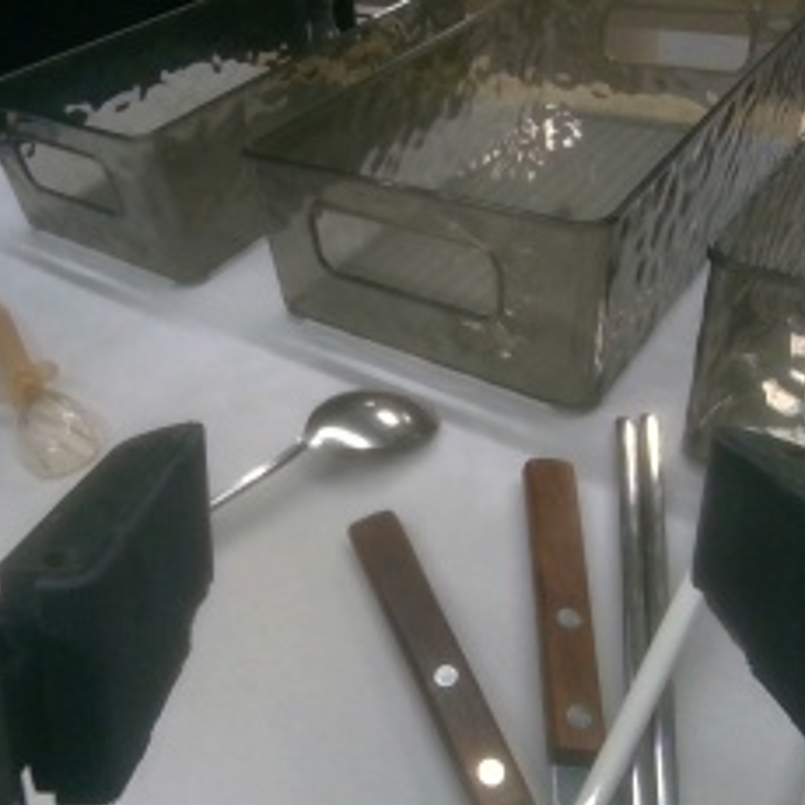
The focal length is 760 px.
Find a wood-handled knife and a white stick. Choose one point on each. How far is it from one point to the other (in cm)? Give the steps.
Wood-handled knife: pixel (491, 775), depth ≈ 17.5 cm
White stick: pixel (610, 771), depth ≈ 17.0 cm
Offset in the image plane ≈ 2.6 cm
Depth offset = 17.5 - 17.0 = 0.5 cm
Distance = sqrt(offset in the image plane^2 + depth offset^2) = sqrt(2.6^2 + 0.5^2) = 2.6 cm
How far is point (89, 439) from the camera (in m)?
0.296
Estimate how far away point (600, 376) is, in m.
0.266
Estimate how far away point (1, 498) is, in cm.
27.8
